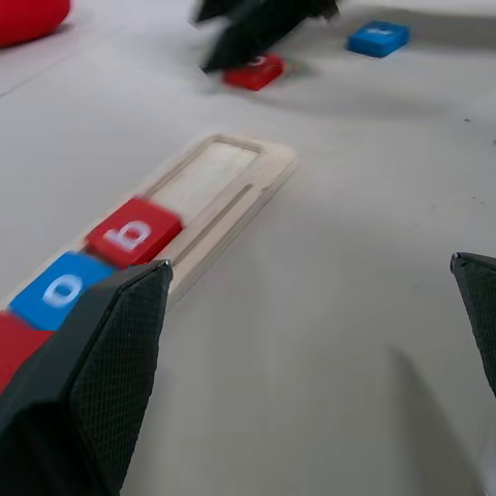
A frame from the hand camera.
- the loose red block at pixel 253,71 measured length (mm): 37
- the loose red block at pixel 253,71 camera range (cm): 24.9
